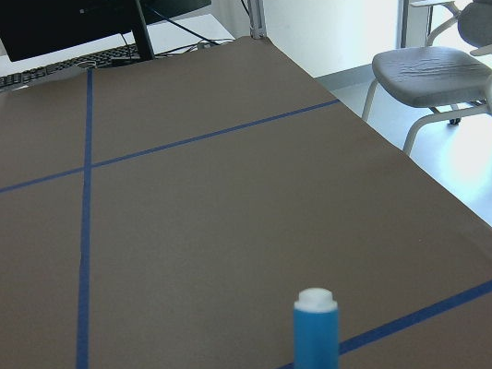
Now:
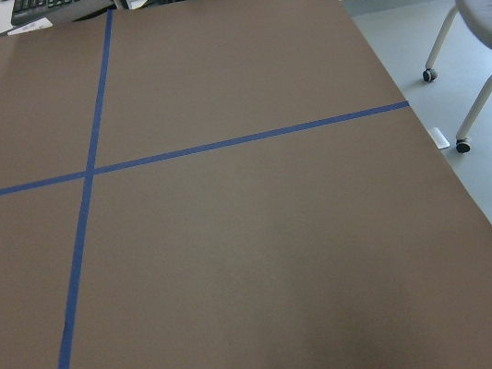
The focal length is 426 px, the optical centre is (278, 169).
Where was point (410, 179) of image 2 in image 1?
[347, 141]
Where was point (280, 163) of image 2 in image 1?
[246, 144]
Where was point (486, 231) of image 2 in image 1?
[405, 162]
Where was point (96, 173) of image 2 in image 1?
[93, 167]
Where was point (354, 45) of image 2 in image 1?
[294, 74]
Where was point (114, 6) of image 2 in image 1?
[91, 69]
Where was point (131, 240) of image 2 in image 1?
[131, 200]
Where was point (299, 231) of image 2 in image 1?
[268, 178]
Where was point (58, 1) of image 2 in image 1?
[33, 78]
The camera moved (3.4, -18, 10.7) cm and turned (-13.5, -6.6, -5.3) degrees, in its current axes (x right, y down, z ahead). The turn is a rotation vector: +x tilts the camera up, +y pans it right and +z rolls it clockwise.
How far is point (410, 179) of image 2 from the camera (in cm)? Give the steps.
Same point in image 1: (347, 141)
Lens distortion: small
Corrected for the turn = (347, 141) rotated by (13.5, 6.6, 5.3) degrees = (410, 44)
Disparity in y = 44 − 179 = -135 px
Pixels from centre = 44 − 169 = -125 px
Depth = (focal length × move down − pixels from centre × move ahead) / disparity = (426 × (-18) − (-125) × 10.7) / (-135) = (-7668 − (-1337.5)) / (-135) = -6330.5 / (-135) = 46.9 cm
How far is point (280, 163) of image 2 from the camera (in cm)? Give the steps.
Same point in image 1: (246, 144)
Lens distortion: small
Corrected for the turn = (246, 144) rotated by (13.5, 6.6, 5.3) degrees = (302, 39)
Disparity in y = 39 − 163 = -124 px
Pixels from centre = 39 − 169 = -130 px
Depth = (focal length × move down − pixels from centre × move ahead) / disparity = (426 × (-18) − (-130) × 10.7) / (-124) = (-7668 − (-1391)) / (-124) = -6277 / (-124) = 50.6 cm
